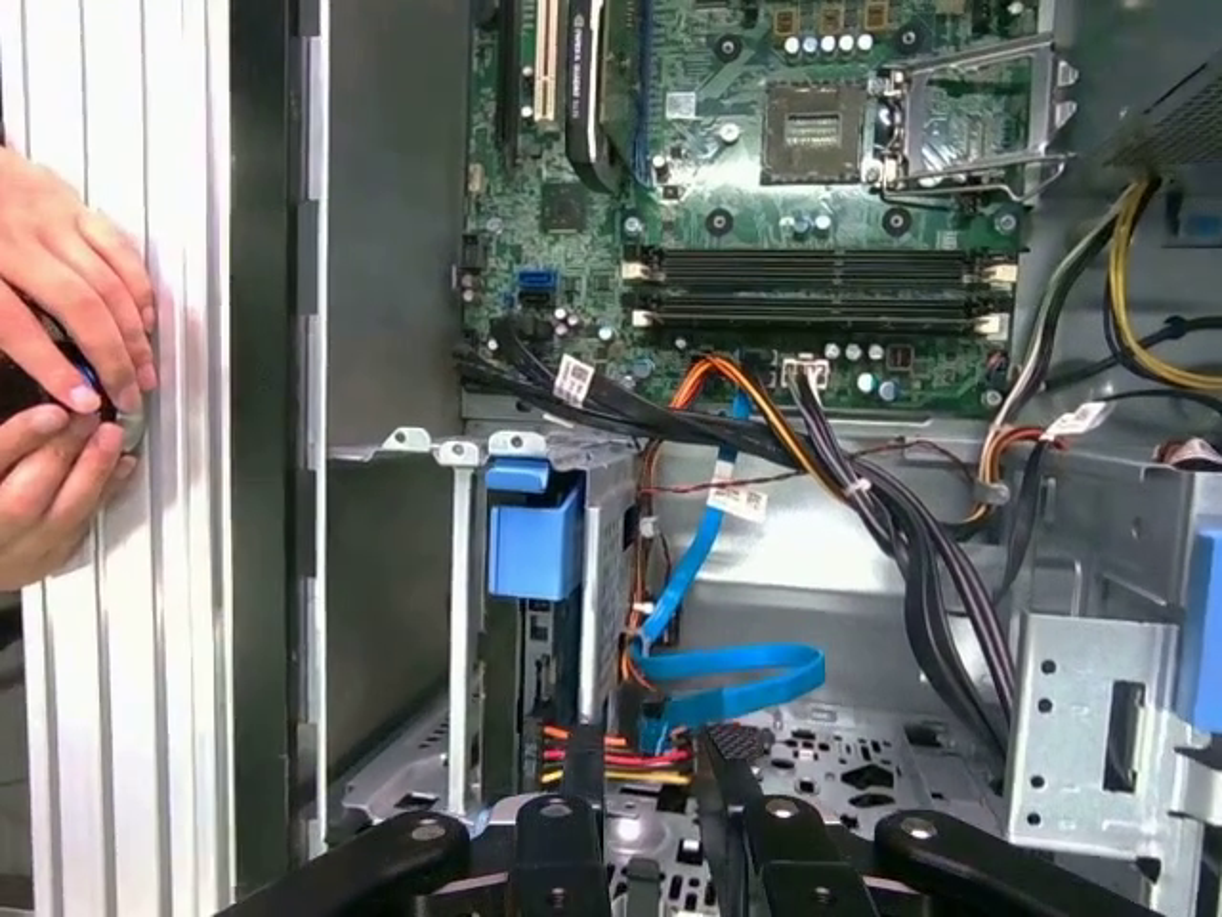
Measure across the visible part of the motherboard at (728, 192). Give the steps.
Actual size ≈ 24.2 cm
Edge pixels: (469, 175), (1025, 212)
Apparent size = √((1025 − 469)² + (212 − 175)²) = 557 px
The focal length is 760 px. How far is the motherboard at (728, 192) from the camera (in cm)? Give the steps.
Depth = focal length × actual size / apparent size = 760 × 24.2 / 557 = 33.0 cm
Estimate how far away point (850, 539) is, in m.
0.35
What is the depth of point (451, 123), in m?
0.34
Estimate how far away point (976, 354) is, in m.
0.32
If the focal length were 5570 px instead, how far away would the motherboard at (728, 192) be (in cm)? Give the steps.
Depth = focal length × actual size / apparent size = 5570 × 24.2 / 557 = 242.0 cm
